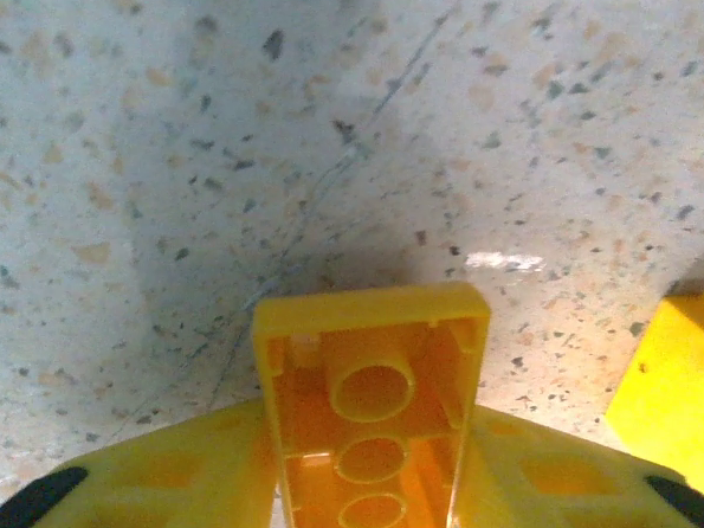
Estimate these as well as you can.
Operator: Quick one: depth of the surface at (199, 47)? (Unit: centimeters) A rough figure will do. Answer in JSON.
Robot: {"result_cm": 6}
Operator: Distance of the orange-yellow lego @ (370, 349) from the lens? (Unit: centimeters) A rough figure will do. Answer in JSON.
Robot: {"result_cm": 7}
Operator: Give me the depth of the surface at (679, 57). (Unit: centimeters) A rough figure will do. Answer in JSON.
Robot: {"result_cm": 7}
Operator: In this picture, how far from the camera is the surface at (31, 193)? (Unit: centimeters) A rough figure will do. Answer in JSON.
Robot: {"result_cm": 7}
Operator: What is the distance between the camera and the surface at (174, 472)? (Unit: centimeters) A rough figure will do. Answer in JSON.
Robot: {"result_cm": 7}
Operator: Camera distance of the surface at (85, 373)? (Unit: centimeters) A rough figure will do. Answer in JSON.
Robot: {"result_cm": 9}
